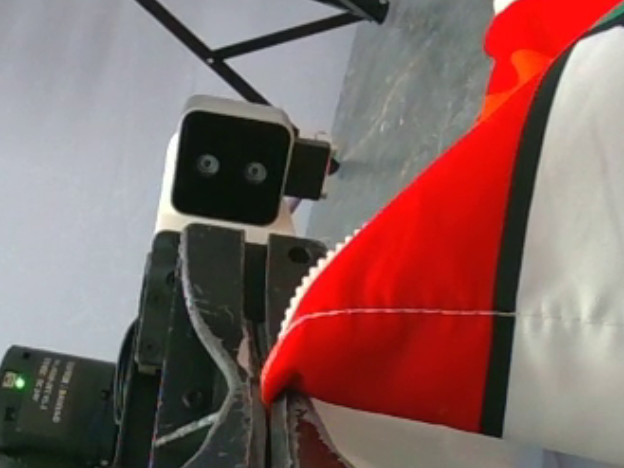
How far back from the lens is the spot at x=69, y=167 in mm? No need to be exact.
861 millimeters
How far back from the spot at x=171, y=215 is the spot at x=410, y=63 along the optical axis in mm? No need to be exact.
358 millimeters
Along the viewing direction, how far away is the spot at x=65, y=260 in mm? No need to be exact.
860 millimeters
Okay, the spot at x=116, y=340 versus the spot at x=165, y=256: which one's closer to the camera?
the spot at x=165, y=256
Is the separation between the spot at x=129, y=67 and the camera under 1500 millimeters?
yes
